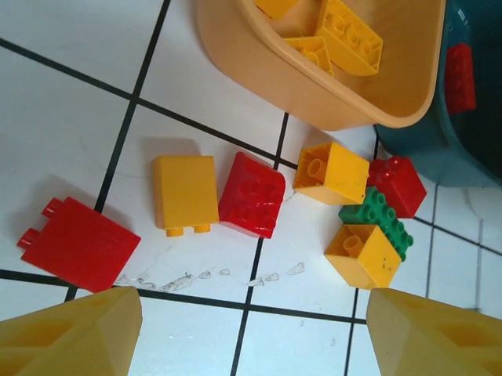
I need to move sideways to line up with the rounded red brick, and the move is 0.1 centimeters left.
Counting only the direction the gripper points, the rounded red brick is ahead of the jaw tips by 9.3 centimeters.
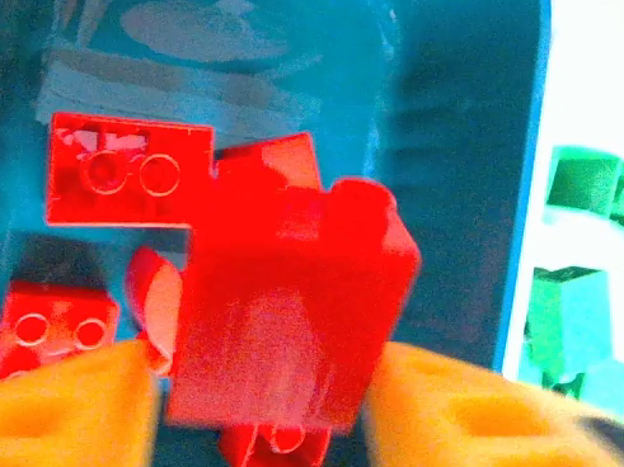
I need to move sideways to line up with the dark teal bowl at (458, 130), and the move is 7.4 centimeters right.
Counting only the direction the gripper points, the dark teal bowl at (458, 130) is ahead of the jaw tips by 10.5 centimeters.
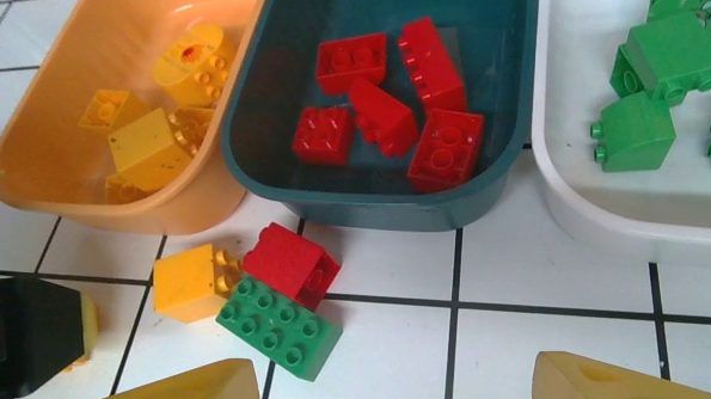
I need to move sideways to line up with the orange container at (71, 179), and the move is 23.0 centimeters left.
Counting only the direction the gripper points, the teal container at (359, 209) is ahead of the jaw tips by 14.5 centimeters.
